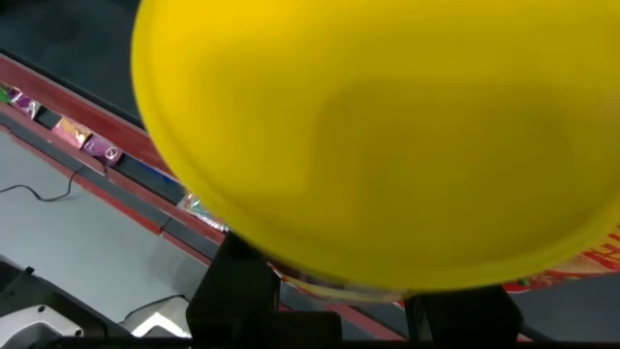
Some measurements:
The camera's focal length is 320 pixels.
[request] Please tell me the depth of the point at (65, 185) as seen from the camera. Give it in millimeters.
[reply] 1326
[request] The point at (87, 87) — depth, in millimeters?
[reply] 372
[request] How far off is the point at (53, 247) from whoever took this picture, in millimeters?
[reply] 1238
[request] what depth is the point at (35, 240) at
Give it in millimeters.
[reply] 1253
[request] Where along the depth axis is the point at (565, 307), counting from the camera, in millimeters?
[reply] 255
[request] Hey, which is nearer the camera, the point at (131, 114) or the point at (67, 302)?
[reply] point at (131, 114)
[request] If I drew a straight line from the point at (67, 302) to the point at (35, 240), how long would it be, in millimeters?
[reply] 1145
